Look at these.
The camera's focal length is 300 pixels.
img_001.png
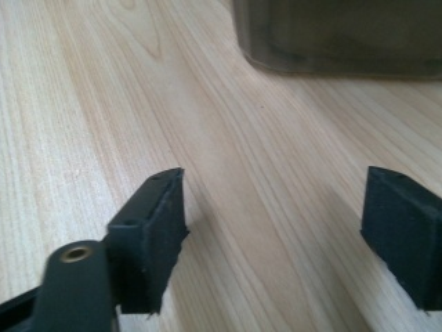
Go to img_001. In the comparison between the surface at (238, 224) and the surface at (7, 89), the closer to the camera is the surface at (238, 224).
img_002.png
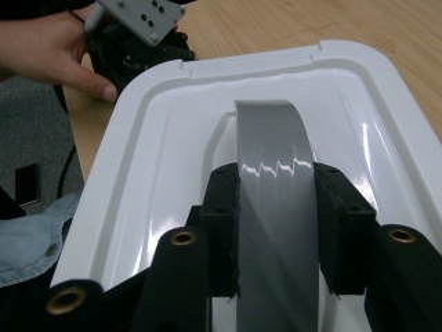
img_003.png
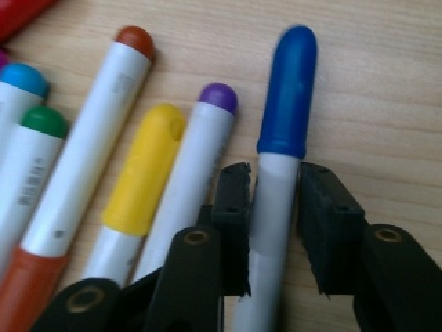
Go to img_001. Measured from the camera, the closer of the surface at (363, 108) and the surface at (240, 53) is the surface at (363, 108).
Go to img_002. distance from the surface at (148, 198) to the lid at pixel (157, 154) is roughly 3.7 cm
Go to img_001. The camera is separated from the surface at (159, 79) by 14.5 cm.
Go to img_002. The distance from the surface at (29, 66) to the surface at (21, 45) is 2.0 cm.
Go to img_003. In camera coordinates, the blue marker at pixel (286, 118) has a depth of 10.3 cm.
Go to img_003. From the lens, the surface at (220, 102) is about 10.7 cm away.
